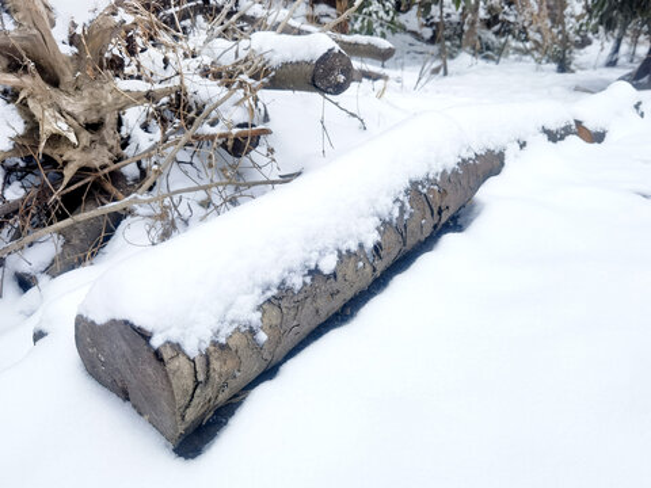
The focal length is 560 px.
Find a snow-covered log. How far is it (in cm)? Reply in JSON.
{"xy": [294, 259], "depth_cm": 232.7}
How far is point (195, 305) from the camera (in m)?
2.016
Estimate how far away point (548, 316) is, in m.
2.397
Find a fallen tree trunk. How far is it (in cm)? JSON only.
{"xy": [282, 315], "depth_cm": 225.6}
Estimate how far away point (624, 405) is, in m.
1.955
